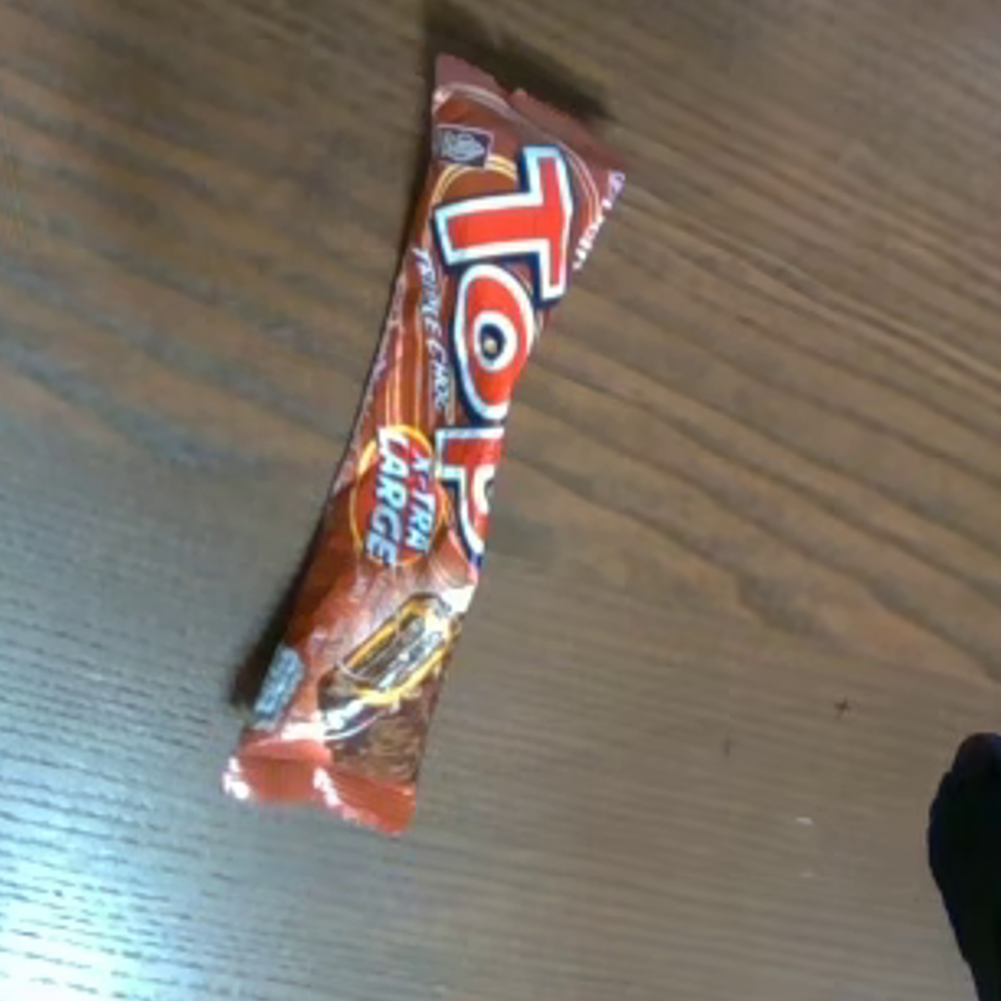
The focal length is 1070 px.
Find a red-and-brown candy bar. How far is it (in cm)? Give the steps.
Position in the image: (521, 188)
Endpoints: (325, 806), (535, 104)
Size in pixels = sqrt((535 - 325)**2 + (806 - 104)**2) = 733 px
Actual size ~ 16.8 cm
Distance from the camera = focal length * actual size / size in pixels = 1070 * 16.8 / 733 = 24.5 cm
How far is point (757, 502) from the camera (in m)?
0.291
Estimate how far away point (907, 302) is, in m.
0.297
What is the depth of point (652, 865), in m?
0.298
